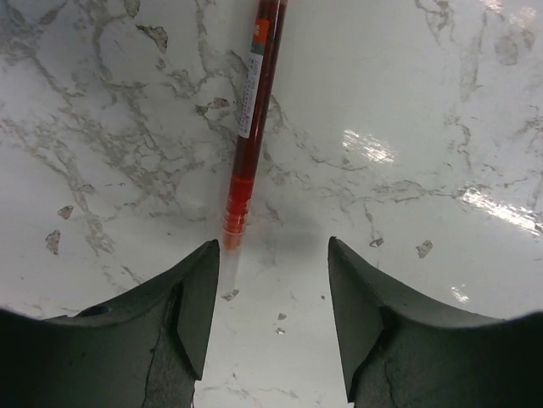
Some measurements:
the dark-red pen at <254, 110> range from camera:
0.121 metres
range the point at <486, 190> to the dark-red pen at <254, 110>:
0.110 metres
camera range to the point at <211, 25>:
0.115 metres
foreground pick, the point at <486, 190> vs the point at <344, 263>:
The point at <344, 263>
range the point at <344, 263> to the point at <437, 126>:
0.070 metres
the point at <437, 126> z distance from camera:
0.134 metres
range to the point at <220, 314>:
0.190 metres
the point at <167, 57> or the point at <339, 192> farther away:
The point at <339, 192>
